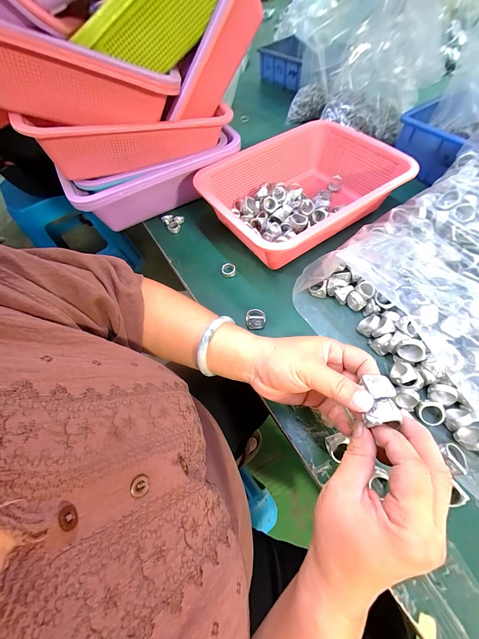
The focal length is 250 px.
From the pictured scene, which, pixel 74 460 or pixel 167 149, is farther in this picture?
pixel 167 149

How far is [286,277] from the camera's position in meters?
0.396

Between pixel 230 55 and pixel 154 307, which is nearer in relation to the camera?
pixel 154 307

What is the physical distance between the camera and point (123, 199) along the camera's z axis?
39.2 centimetres

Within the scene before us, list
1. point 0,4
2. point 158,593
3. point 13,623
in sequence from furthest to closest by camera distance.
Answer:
point 0,4 → point 158,593 → point 13,623

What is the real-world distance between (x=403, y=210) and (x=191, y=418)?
0.408m

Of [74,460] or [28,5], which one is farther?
[28,5]

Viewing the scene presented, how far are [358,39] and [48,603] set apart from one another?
0.923 metres

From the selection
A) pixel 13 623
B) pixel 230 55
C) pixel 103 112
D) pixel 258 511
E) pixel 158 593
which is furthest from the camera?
pixel 258 511

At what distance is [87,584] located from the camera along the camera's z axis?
0.445 ft

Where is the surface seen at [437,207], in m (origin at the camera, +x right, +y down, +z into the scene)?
(0.273, -0.156, 0.344)

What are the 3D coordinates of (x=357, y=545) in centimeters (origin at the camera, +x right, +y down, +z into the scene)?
(7.2, 13.7, 15.3)

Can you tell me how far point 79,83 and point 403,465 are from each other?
18.81 inches

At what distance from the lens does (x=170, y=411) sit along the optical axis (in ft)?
0.722

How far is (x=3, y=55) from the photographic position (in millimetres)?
254

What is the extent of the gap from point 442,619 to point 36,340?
0.384m

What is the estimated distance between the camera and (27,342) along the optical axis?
0.546ft

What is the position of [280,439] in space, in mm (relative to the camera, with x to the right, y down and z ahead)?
(148, 427, 898)

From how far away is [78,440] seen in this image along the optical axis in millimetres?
160

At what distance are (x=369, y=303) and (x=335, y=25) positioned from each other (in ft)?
2.152

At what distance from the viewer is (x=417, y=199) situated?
36.5 centimetres

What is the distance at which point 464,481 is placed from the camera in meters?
0.247

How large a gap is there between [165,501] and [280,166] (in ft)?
1.757
